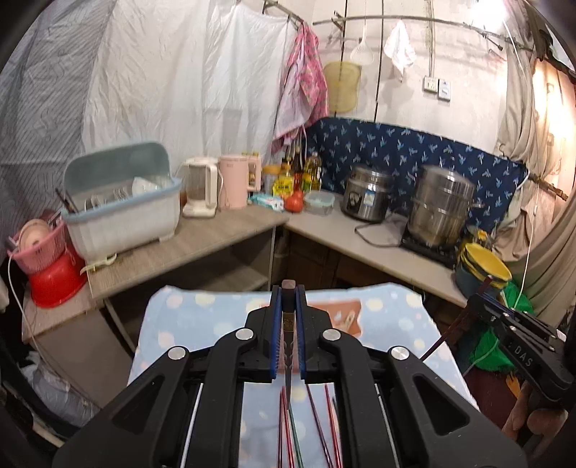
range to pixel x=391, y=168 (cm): 115
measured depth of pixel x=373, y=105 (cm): 116
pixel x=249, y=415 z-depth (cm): 29
